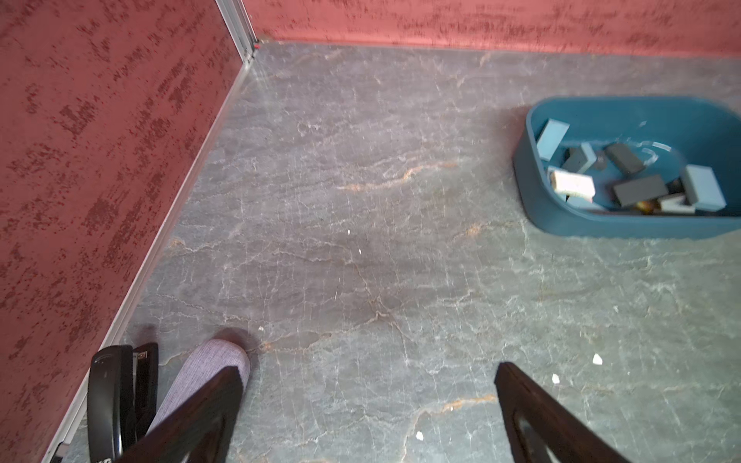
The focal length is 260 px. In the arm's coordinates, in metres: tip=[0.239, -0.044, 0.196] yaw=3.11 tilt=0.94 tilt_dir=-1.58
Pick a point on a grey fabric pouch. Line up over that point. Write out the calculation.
Grey fabric pouch: pixel (212, 361)
Going straight down, the gripper lands at: (374, 374)
Error right in the image ≈ -0.152 m
Error up in the image ≈ 0.011 m
Image right, in the arm's axes = (cos(yaw), sin(yaw)) = (cos(3.11), sin(3.11)) = (-1.000, 0.032)
Image up, in the arm's axes = (-sin(yaw), cos(yaw)) = (-0.032, -1.000)
Move = error right * image right + error up * image up = -0.152 * (-1.000, 0.032) + 0.011 * (-0.032, -1.000) = (0.152, -0.016) m
Goal = tip + move = (0.239, -0.044) + (0.152, -0.016) = (0.391, -0.060) m
Distance to move = sqrt(0.152^2 + (-0.016)^2) = 0.153 m
Lined up before moving (within 0.02 m)? 0.153 >= 0.02, so no
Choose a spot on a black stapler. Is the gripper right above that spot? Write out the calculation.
Black stapler: pixel (108, 400)
Going straight down, the gripper lands at: (374, 374)
Error right in the image ≈ -0.232 m
Error up in the image ≈ -0.018 m
Image right, in the arm's axes = (cos(yaw), sin(yaw)) = (cos(3.11), sin(3.11)) = (-1.000, 0.032)
Image up, in the arm's axes = (-sin(yaw), cos(yaw)) = (-0.032, -1.000)
Move = error right * image right + error up * image up = -0.232 * (-1.000, 0.032) + (-0.018) * (-0.032, -1.000) = (0.233, 0.011) m
Goal = tip + move = (0.239, -0.044) + (0.233, 0.011) = (0.472, -0.033) m
Distance to move = sqrt(0.233^2 + 0.011^2) = 0.233 m
Lined up (within 0.02 m)? 0.233 >= 0.02, so no
